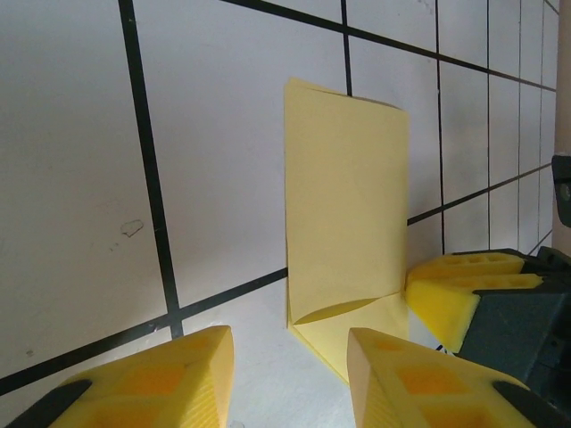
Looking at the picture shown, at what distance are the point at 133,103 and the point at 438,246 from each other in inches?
8.41

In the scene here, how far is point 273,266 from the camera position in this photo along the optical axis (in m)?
0.14

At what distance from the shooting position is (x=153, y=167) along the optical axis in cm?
10.2

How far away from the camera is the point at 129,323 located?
3.92 inches

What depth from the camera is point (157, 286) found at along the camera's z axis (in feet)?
0.34

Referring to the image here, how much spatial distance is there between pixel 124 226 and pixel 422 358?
8.1 centimetres

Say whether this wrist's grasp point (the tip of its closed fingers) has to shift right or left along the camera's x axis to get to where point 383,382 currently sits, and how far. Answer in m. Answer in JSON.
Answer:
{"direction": "right", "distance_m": 0.017}

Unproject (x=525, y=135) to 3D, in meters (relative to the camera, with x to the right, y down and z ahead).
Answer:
(0.272, -0.090, 0.393)

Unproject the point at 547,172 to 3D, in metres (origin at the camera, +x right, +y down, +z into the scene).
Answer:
(0.364, -0.060, 0.483)

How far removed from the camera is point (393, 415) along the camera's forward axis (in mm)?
59

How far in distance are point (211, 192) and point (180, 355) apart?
0.06m

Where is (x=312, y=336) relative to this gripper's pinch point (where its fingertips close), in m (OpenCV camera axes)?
(0.011, 0.019, 0.061)

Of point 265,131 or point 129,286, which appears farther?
point 265,131

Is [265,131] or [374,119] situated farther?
[374,119]

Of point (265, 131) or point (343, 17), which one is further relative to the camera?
point (343, 17)

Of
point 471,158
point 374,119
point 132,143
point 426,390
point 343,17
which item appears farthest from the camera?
point 471,158

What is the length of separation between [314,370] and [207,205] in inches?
3.62

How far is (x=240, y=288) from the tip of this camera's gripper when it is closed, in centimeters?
3.8

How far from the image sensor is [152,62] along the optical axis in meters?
0.10

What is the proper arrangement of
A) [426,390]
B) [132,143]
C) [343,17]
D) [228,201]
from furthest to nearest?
[343,17]
[228,201]
[132,143]
[426,390]

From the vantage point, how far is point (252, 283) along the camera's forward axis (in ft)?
0.43

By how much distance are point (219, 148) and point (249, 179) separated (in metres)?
0.02

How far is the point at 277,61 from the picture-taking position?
0.13 metres

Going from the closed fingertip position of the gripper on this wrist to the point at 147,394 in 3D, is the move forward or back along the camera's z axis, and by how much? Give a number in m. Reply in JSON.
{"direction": "back", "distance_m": 0.033}

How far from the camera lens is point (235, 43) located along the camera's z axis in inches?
4.68

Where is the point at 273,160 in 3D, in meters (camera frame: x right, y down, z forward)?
(-0.004, -0.021, 0.134)

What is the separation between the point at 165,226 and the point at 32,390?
0.05 meters
